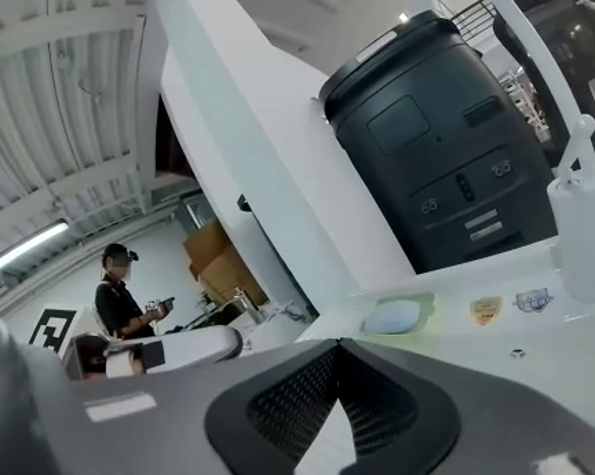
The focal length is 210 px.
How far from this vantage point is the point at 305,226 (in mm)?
463

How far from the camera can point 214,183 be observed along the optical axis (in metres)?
1.38

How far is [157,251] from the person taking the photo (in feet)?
9.94

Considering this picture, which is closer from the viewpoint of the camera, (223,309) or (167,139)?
(223,309)

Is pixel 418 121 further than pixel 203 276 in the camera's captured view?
No

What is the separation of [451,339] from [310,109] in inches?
24.88

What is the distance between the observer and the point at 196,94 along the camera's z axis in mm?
571

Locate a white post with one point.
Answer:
(583, 231)

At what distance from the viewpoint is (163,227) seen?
3.16m

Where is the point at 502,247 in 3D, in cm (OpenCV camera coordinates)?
(56.2, 2.6, 40.9)

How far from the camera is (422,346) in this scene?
0.686ft

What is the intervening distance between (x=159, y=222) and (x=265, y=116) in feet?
11.27

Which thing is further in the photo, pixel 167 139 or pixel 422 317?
pixel 167 139

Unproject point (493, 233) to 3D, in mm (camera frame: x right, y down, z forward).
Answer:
(533, -14, 417)

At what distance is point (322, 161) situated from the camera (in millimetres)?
498

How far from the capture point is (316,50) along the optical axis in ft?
12.98

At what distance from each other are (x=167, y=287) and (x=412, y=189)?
3.41 m

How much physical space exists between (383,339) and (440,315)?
0.274 ft
